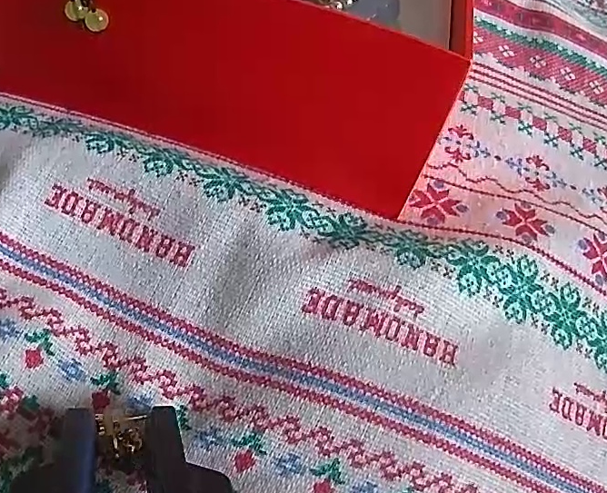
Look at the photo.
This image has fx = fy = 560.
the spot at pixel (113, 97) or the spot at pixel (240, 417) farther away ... spot at pixel (113, 97)
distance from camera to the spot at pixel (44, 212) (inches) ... 5.2
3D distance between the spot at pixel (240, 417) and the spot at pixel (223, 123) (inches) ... 3.0
